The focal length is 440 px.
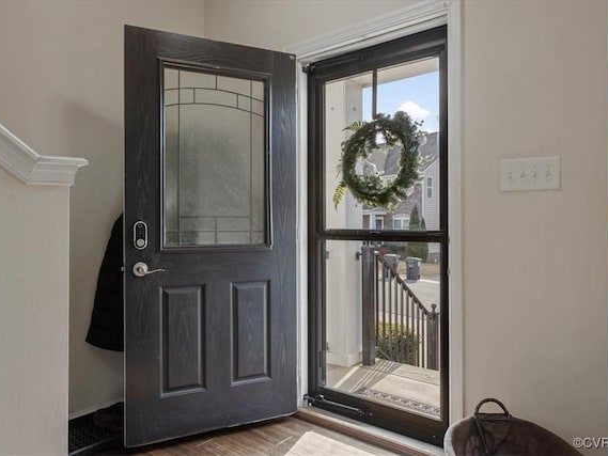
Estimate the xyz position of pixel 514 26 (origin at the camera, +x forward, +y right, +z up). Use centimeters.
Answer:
(175, 83, 79)

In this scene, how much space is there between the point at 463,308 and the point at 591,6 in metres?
1.22

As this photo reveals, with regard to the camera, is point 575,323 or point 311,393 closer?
point 575,323

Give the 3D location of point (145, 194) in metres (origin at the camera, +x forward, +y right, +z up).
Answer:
(2.11, -0.76, 0.16)

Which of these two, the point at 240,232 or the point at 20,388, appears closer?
the point at 20,388

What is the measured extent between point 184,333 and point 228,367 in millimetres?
294

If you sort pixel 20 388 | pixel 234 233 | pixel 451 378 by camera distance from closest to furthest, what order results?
pixel 20 388 → pixel 451 378 → pixel 234 233

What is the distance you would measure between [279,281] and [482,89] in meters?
1.37

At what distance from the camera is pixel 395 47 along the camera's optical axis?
2266 millimetres

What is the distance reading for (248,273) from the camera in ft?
7.68

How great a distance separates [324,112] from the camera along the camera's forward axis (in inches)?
102

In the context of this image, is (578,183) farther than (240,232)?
No

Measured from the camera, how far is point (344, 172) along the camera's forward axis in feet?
7.85

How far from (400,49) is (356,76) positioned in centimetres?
30

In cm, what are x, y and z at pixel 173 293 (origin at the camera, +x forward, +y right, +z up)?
(217, -64, -32)

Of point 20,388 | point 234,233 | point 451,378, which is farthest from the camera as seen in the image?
point 234,233

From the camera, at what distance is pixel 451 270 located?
1.94 meters

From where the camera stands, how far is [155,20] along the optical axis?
8.90 ft

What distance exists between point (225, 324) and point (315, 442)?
724 millimetres

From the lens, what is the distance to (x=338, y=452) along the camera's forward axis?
204cm

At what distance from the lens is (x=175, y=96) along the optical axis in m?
2.22

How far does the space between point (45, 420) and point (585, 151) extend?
210 centimetres

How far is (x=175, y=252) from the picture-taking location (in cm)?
218
